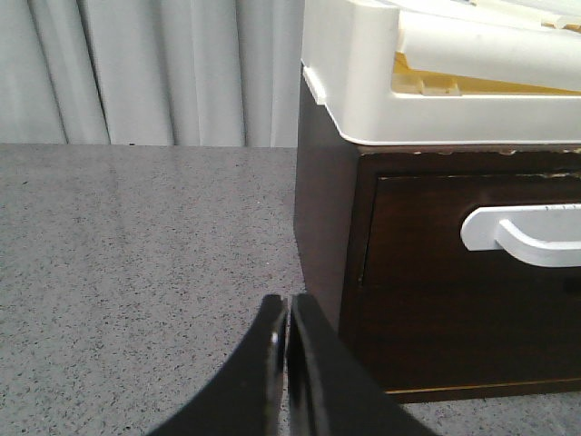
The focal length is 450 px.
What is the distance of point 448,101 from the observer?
9.63 inches

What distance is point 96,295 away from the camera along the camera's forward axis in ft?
1.459

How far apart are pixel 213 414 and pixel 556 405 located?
38.3 centimetres

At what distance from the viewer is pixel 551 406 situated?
35.0cm

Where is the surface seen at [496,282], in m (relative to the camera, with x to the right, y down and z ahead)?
(0.135, 0.055, 0.297)

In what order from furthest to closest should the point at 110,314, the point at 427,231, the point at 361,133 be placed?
the point at 110,314 > the point at 427,231 > the point at 361,133

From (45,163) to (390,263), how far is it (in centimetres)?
60.9

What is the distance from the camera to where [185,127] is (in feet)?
2.506

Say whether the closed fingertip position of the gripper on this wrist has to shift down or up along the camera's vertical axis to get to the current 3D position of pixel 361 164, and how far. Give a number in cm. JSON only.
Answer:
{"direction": "up", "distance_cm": 5.2}

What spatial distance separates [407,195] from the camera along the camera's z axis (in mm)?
259

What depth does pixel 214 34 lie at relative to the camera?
678 millimetres

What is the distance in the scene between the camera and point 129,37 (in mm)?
676

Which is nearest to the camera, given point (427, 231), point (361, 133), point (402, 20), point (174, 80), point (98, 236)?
point (402, 20)

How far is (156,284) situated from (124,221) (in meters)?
0.139

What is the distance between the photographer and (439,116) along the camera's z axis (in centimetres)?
24.8

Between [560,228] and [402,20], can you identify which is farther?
[560,228]

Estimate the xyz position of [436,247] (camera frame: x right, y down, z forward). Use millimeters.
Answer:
(90, 30, 279)

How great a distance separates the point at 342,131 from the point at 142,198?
42.6cm

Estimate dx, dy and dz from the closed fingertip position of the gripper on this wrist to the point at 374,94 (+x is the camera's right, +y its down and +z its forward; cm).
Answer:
(4.5, -8.9, 12.5)

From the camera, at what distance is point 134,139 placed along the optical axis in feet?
2.502

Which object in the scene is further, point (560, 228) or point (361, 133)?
point (560, 228)

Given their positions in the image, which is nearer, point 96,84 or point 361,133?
point 361,133

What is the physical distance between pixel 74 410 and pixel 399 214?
279 millimetres

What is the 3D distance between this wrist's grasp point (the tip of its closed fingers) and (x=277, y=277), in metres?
0.365

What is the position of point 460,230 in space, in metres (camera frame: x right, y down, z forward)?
(0.103, 0.018, 0.274)

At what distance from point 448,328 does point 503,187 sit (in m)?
0.110

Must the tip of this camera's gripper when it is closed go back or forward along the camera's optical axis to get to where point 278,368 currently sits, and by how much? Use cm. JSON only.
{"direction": "back", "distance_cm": 3.5}
